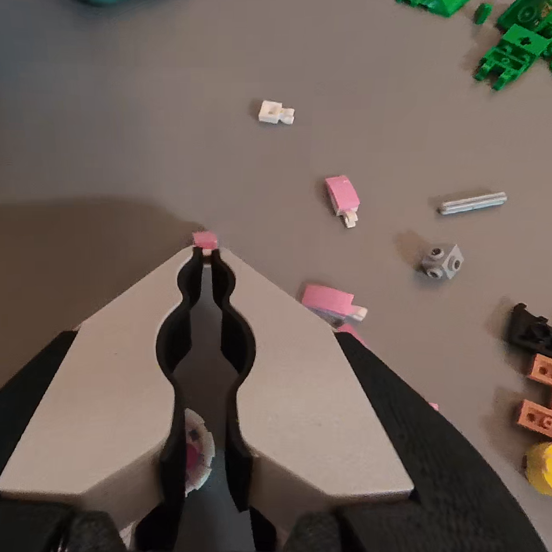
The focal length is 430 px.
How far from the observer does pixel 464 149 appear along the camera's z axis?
0.188 metres

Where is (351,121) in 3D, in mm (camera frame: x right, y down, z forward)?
(29, -64, 190)

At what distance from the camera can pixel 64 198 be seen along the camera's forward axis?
0.170 metres

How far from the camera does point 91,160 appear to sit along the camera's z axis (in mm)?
177

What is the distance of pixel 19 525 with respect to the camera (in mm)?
54

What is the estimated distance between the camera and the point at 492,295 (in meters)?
0.167

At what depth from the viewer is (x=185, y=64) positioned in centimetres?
19.7

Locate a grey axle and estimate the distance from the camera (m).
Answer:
[471,203], 0.174 m

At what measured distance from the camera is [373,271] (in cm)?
16.7

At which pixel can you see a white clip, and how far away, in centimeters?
(275, 112), 18.4 centimeters

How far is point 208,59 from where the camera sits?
0.199m
